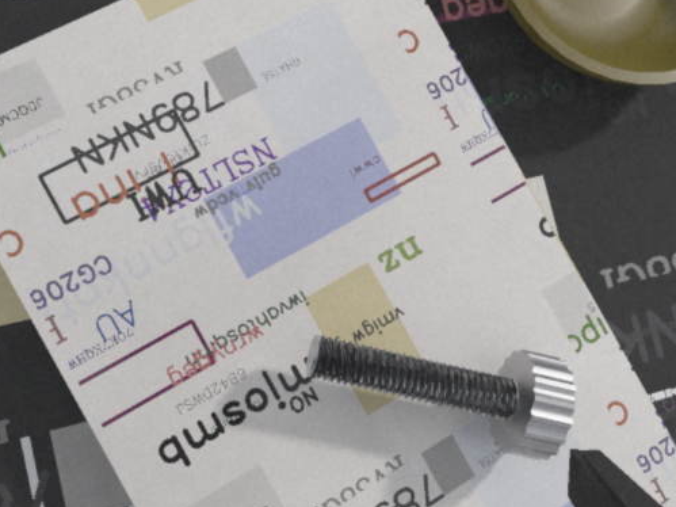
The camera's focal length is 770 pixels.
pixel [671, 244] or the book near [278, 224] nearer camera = the book near [278, 224]
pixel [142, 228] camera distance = 0.178 metres
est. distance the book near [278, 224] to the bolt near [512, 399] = 0.068 metres
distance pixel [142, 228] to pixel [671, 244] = 0.147 metres
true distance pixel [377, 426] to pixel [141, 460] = 0.055 metres
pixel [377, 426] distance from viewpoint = 0.185 metres
